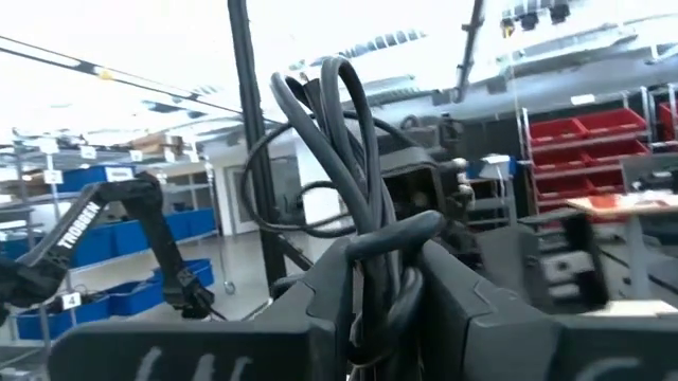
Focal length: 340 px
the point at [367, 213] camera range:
0.096 m
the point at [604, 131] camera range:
3.538 m
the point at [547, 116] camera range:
3.984 m
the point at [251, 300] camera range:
3.411 m
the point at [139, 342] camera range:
0.035 m
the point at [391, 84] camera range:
4.546 m
